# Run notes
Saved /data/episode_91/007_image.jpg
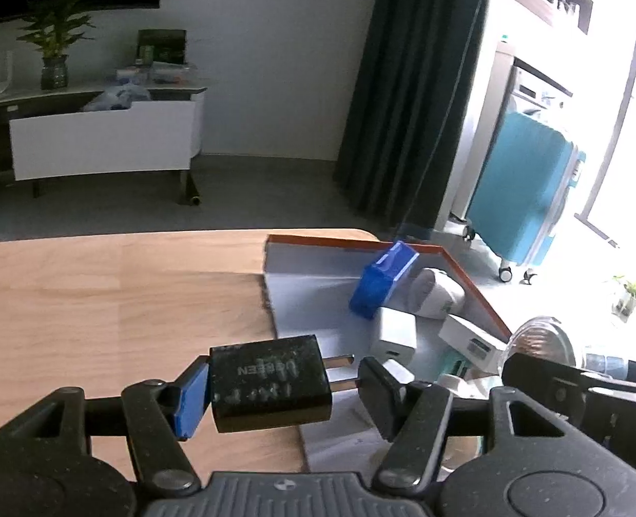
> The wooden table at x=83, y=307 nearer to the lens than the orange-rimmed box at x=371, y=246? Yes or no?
yes
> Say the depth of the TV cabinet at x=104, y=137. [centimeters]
approx. 98 centimetres
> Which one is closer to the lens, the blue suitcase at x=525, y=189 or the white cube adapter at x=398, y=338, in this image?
the white cube adapter
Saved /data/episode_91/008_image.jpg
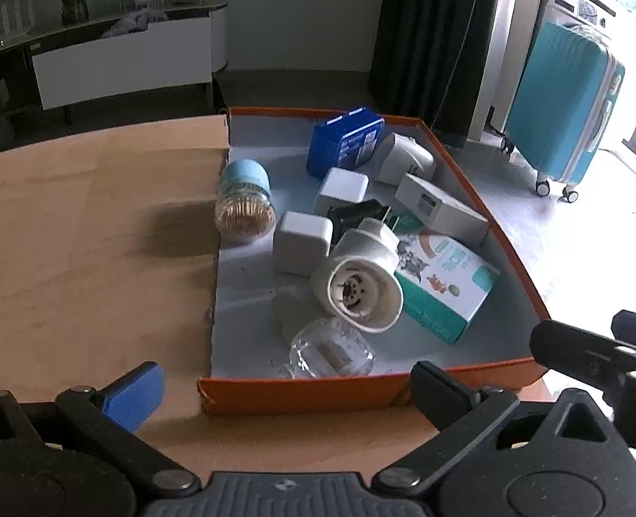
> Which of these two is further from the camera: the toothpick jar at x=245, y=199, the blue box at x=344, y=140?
the blue box
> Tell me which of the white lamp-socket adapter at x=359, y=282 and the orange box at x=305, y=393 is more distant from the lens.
the white lamp-socket adapter
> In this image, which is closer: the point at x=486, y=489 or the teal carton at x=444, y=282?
the point at x=486, y=489
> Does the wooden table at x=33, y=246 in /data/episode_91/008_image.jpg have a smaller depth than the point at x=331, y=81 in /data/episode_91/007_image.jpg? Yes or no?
yes
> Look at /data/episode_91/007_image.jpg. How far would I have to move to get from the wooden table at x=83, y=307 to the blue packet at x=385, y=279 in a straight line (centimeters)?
approx. 30 centimetres
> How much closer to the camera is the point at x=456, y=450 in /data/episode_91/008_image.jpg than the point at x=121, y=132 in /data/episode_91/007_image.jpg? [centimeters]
92 centimetres
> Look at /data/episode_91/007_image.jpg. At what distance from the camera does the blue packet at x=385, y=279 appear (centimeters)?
approx. 37 centimetres
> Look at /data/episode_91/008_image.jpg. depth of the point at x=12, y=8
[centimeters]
approx. 90 centimetres
